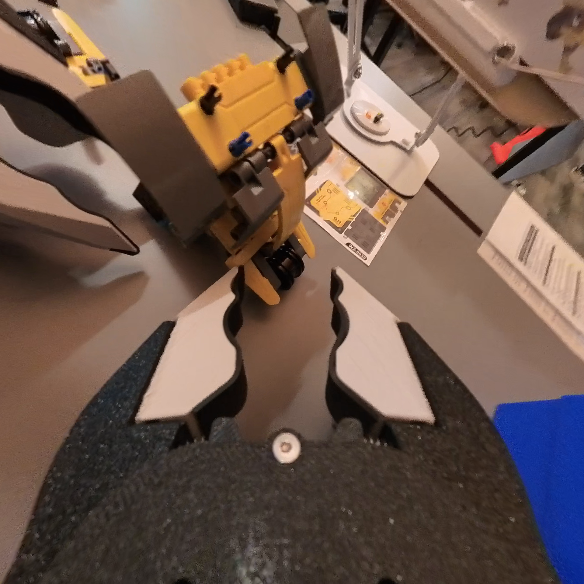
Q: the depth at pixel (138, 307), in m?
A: about 0.16 m
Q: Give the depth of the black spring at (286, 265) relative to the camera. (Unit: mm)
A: about 180 mm
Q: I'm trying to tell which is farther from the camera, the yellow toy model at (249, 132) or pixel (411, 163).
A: pixel (411, 163)
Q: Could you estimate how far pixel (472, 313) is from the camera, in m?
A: about 0.27 m
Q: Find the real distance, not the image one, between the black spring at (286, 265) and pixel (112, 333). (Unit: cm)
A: about 12 cm
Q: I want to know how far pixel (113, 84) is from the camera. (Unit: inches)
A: about 3 in
